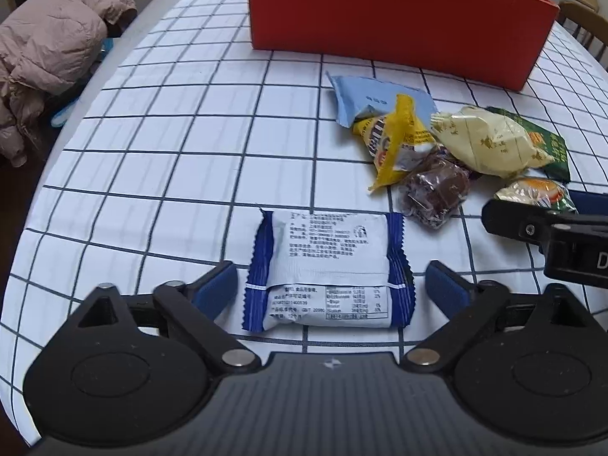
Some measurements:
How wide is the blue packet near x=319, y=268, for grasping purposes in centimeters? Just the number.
8.2
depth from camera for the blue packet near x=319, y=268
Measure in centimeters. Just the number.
15.3
